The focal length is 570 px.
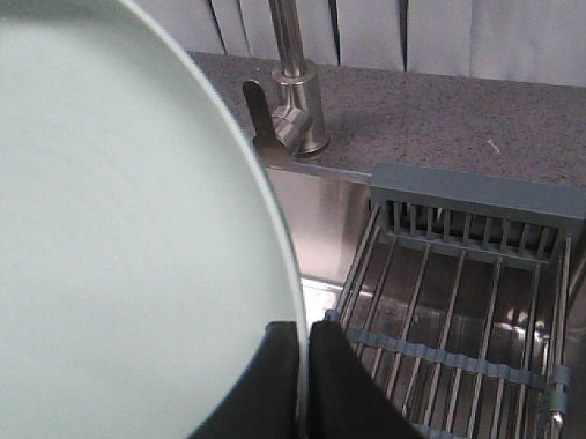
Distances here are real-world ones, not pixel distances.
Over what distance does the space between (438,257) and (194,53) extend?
1.373 feet

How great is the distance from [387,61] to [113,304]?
570 mm

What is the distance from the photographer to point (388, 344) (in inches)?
20.06

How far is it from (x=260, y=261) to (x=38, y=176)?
2.67 inches

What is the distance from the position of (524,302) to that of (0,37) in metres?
0.492

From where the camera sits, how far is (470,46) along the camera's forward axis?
62.2 cm

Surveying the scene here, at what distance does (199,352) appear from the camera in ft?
0.508

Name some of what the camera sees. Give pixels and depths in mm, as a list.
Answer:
- plate (87, 225): 161 mm

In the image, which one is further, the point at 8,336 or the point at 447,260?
the point at 447,260

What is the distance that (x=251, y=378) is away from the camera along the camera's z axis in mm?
92

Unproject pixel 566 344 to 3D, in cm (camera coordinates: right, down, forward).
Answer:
(21.5, 9.9, 44.7)

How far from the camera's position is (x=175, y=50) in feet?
0.431

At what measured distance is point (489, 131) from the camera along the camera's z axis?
1.905 feet

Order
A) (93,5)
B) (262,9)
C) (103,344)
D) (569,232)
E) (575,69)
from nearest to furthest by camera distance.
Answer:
(93,5)
(103,344)
(569,232)
(575,69)
(262,9)

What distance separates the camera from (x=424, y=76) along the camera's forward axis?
655 mm

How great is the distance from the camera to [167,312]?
0.516 feet

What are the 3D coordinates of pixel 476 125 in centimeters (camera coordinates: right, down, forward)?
(19.0, -9.7, 58.8)

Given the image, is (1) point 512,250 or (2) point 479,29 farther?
(2) point 479,29
